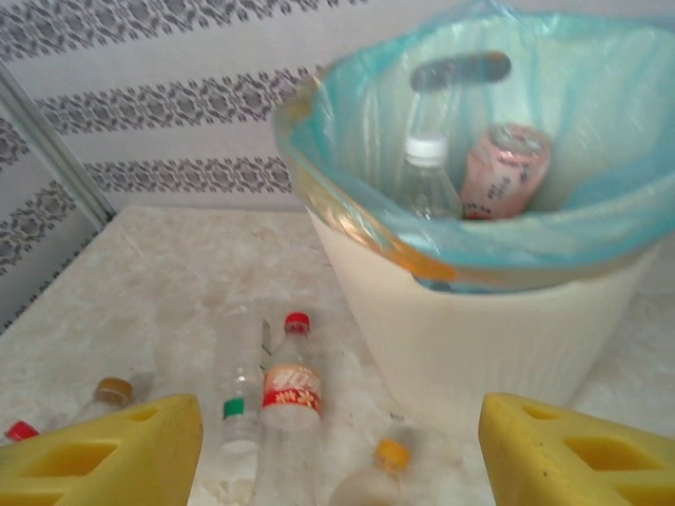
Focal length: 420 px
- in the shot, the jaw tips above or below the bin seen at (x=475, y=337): Below
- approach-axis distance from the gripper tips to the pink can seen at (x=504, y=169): 28.8cm
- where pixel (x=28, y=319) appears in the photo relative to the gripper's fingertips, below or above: Above
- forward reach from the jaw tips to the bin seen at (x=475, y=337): 13.7cm
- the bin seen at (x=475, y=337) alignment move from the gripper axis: Right by 8.4cm / down by 8.1cm
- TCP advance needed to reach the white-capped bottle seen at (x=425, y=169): 24.7cm
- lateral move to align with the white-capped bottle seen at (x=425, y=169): Right by 6.8cm
